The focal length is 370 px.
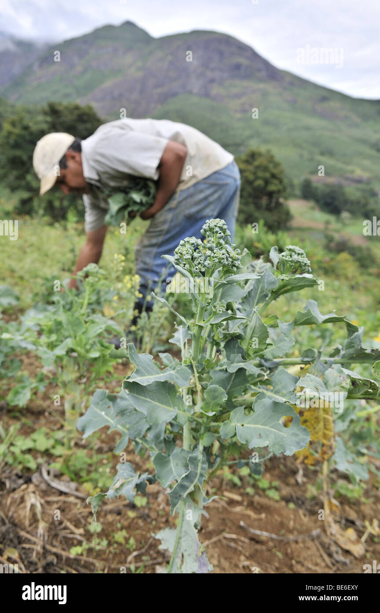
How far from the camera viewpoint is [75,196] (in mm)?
10695

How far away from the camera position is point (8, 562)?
1.41 meters

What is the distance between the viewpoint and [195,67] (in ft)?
92.9

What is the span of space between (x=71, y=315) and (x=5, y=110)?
16285 mm

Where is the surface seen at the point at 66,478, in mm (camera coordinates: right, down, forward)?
(-603, 838, 1805)

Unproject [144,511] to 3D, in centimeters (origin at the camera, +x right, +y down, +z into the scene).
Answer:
(-21, 94, 171)

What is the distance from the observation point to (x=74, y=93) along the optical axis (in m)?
26.6

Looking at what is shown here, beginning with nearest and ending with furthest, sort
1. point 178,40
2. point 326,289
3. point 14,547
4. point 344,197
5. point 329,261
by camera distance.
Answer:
1. point 14,547
2. point 326,289
3. point 329,261
4. point 344,197
5. point 178,40

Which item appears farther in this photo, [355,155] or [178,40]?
[178,40]

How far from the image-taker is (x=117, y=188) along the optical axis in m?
2.96

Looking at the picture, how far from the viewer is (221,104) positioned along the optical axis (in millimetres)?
21109

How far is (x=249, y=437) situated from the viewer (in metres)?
0.80

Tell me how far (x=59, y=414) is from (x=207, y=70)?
31.9m

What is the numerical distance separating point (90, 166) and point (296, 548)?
8.91 ft

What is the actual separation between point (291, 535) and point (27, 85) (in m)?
40.3

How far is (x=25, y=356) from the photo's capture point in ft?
9.25

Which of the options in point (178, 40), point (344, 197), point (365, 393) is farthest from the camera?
point (178, 40)

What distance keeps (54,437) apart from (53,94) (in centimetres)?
2994

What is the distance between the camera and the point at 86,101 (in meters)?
25.4

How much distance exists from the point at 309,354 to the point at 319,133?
2124cm

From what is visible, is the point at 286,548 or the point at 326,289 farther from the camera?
the point at 326,289

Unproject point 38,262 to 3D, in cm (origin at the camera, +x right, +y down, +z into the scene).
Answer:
(-188, -54, 461)
